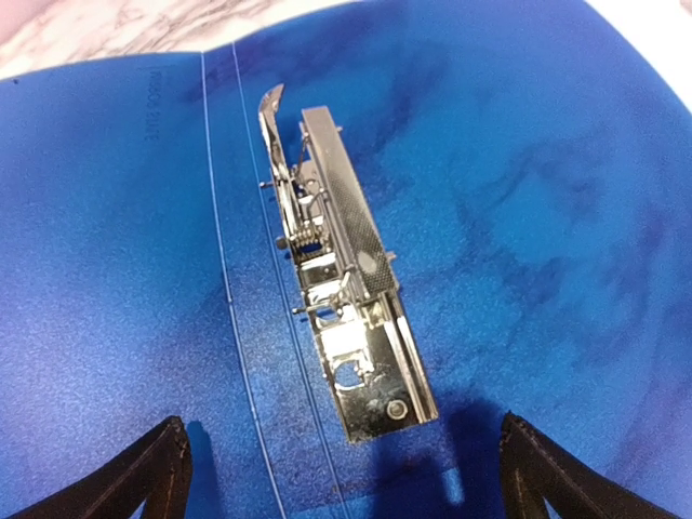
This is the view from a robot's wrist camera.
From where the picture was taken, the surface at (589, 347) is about 10.4 centimeters away.
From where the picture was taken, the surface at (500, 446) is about 9.4 centimeters away.
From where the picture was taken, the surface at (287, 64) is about 16.8 centimeters away.
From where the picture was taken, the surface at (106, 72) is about 18.7 centimeters away.
